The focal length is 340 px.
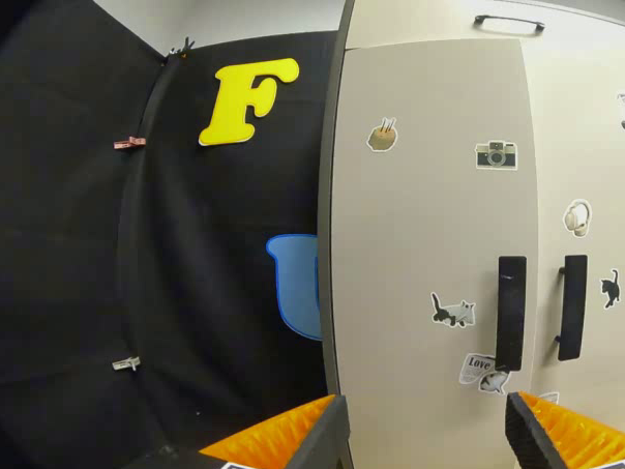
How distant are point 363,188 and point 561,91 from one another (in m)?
0.333

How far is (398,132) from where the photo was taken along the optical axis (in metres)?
0.399

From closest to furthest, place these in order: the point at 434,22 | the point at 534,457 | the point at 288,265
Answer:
the point at 534,457, the point at 434,22, the point at 288,265

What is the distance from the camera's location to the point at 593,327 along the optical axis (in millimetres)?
304

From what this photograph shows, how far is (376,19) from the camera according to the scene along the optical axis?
0.442m

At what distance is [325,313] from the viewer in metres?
0.426

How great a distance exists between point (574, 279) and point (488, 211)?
0.484ft

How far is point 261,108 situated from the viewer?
3.076ft

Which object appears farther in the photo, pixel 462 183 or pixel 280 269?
pixel 280 269

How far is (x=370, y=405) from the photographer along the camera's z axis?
400 millimetres

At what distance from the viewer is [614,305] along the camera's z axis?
0.295 metres

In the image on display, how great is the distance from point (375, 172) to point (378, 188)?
2.5 cm

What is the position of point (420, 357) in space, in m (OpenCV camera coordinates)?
(0.128, 0.179, 0.377)

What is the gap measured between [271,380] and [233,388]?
5.27 inches

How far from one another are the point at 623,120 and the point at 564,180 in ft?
0.572

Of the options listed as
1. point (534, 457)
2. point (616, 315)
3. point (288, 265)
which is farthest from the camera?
point (288, 265)

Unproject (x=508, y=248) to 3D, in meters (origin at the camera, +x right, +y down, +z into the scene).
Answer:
(0.229, 0.019, 0.339)

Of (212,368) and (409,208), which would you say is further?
(212,368)

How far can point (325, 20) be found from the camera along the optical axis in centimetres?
95.9

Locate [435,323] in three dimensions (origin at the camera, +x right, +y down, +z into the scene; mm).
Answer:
(145, 126, 372)

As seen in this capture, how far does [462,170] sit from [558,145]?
0.480 ft

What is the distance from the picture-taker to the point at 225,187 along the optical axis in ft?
3.043

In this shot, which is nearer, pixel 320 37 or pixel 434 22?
pixel 434 22
